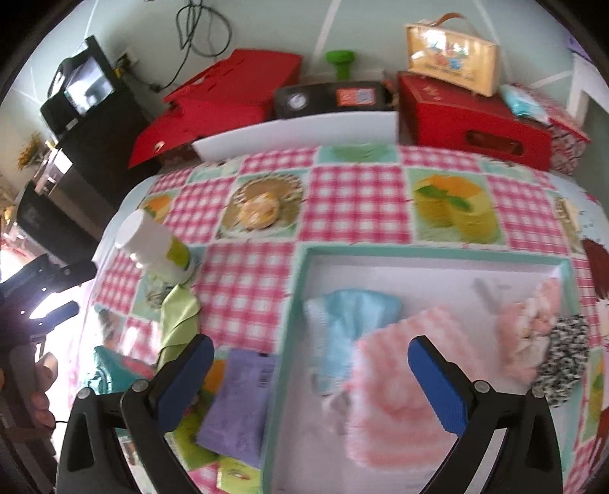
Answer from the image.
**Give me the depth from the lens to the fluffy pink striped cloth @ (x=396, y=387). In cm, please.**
About 12.8 cm from the camera.

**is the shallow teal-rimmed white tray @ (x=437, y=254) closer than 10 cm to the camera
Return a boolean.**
False

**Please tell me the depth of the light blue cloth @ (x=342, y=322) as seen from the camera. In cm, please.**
The camera is 18.1 cm from the light blue cloth @ (x=342, y=322).

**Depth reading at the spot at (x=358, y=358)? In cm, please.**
About 14.1 cm.

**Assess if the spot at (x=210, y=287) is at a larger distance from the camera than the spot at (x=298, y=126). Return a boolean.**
False

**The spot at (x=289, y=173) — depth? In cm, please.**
31.3 cm.

